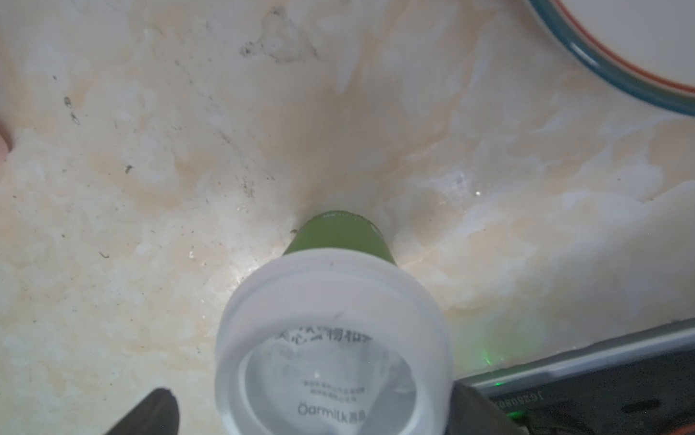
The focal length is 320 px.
Q: Point to the plate. If something is missing from the image, reply 'null'.
A: (659, 27)
Q: What is the depth value of point (521, 23) (m)? No need to be exact. Number only.
A: 0.12
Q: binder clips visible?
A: No.
